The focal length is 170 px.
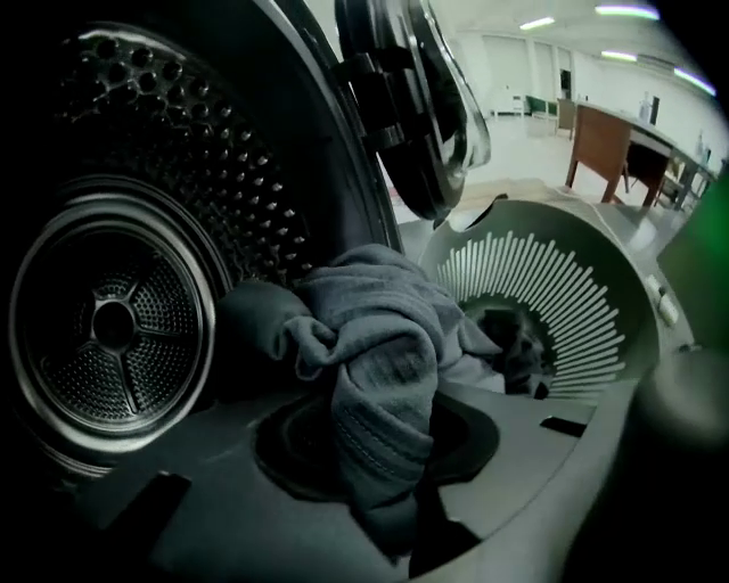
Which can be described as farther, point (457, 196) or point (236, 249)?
point (236, 249)

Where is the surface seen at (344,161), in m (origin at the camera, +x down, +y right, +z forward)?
(-0.111, -0.021, 0.126)

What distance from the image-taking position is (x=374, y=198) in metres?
0.163

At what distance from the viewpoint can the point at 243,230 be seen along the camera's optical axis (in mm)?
292

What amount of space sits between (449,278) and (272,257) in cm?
34.3

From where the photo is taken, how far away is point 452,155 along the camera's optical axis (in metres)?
0.175

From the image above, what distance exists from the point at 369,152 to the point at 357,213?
2.34 inches

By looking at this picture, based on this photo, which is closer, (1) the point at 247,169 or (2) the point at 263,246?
(1) the point at 247,169

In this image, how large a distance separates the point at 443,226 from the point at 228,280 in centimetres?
49.1

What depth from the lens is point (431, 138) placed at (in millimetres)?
139

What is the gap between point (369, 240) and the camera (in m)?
0.172

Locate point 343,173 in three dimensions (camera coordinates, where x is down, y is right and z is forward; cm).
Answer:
(-10.3, -2.2, 13.3)

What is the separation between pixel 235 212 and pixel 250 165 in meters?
0.109

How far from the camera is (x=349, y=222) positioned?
161 millimetres

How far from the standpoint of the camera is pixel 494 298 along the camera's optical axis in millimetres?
385

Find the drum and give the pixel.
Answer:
[113, 325]

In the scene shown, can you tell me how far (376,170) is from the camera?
0.152 meters
